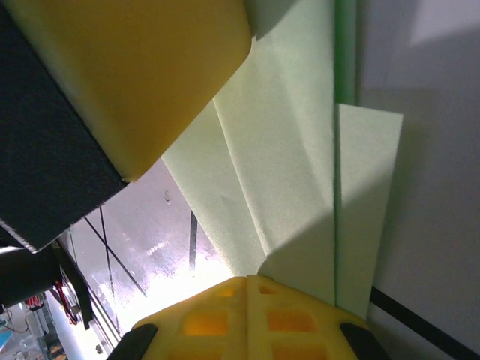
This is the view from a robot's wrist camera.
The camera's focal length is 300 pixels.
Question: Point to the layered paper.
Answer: (292,172)

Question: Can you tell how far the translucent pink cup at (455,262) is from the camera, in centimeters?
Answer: I can't spot any translucent pink cup.

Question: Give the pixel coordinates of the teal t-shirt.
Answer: I can't find the teal t-shirt in this picture.

